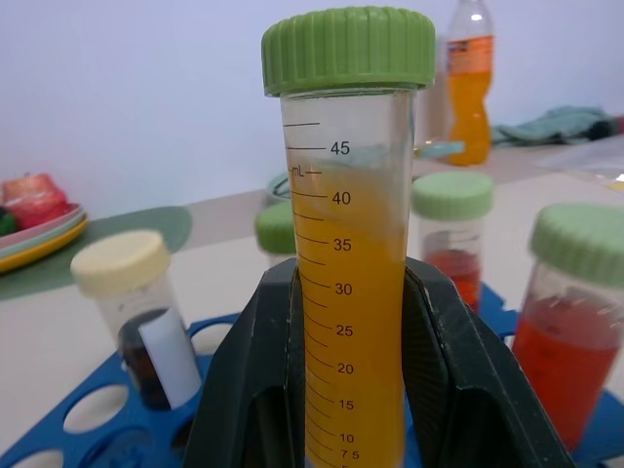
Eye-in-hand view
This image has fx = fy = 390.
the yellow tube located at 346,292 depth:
8.0 centimeters
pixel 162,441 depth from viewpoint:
15.5 centimeters
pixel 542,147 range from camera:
59.0 centimeters
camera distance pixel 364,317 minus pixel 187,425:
-8.2 centimeters
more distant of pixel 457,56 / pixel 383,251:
pixel 457,56
